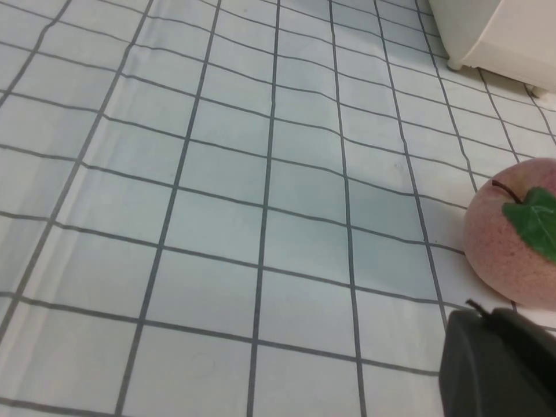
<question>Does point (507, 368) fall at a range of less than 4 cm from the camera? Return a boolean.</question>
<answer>false</answer>
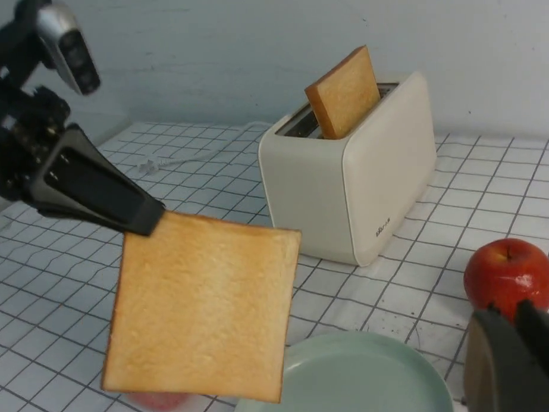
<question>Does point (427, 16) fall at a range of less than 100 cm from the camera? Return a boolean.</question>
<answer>true</answer>
